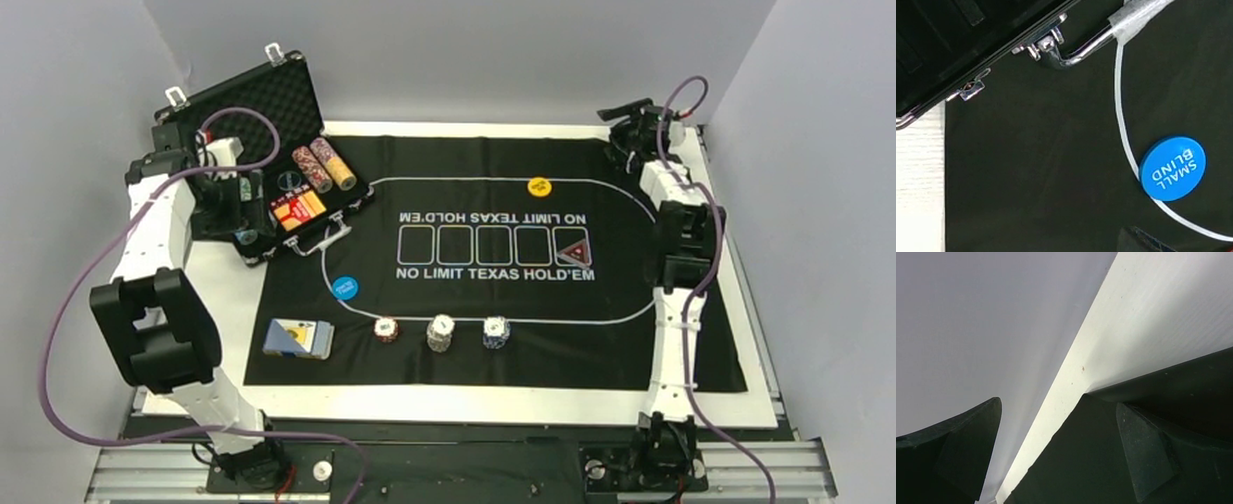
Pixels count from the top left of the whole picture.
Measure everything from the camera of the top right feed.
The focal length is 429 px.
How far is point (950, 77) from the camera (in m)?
0.22
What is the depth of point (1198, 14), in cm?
26.9
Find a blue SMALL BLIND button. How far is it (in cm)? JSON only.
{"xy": [1174, 168], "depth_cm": 30.8}
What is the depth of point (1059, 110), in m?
0.28
